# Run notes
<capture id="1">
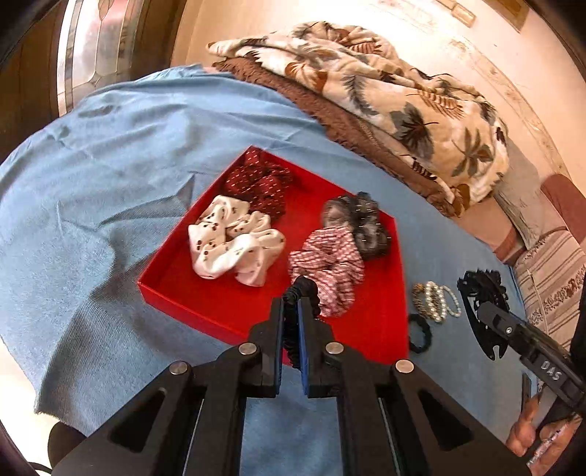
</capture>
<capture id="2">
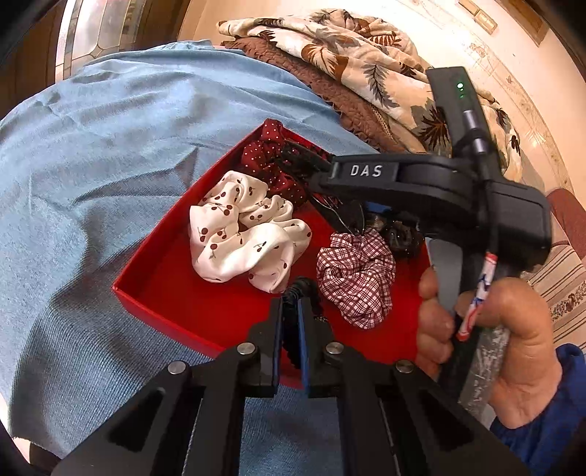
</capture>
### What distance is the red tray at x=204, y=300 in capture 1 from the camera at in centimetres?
17.1 centimetres

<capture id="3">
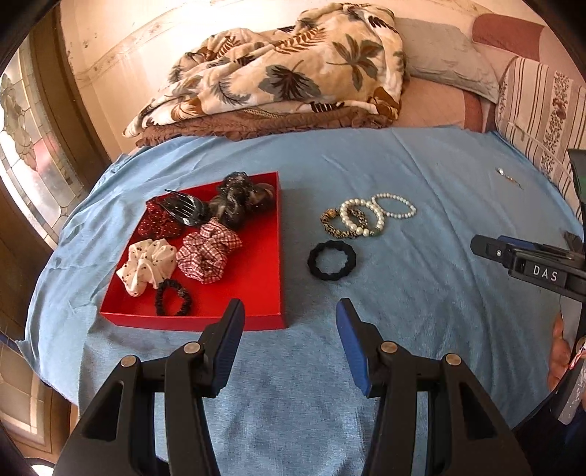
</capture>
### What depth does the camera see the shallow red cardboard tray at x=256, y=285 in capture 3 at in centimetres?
24.3 centimetres

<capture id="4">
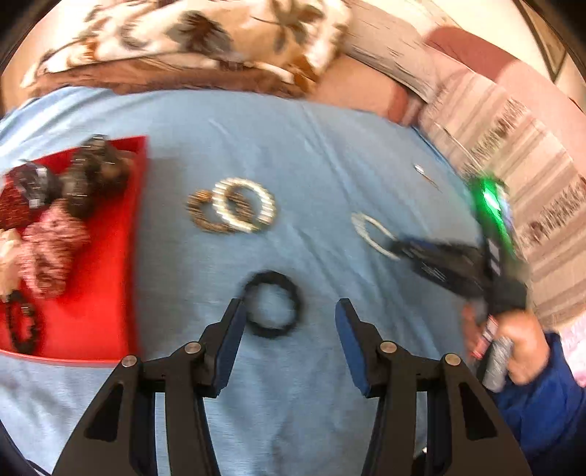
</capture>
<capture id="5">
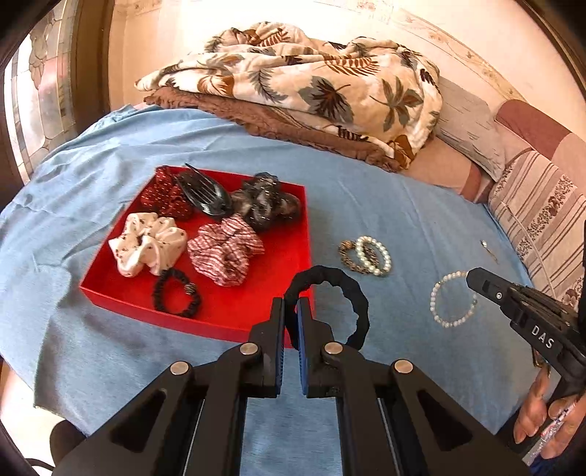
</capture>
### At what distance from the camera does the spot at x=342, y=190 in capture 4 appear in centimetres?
29.4 centimetres

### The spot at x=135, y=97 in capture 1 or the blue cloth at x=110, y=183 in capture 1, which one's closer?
The blue cloth at x=110, y=183 in capture 1

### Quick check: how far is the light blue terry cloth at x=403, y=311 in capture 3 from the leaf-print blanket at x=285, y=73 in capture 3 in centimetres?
53.2 centimetres

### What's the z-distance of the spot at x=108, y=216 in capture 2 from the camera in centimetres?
12.0 centimetres

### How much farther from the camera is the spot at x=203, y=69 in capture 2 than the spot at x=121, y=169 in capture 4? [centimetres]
17.4 centimetres

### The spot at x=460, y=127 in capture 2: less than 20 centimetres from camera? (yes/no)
Yes

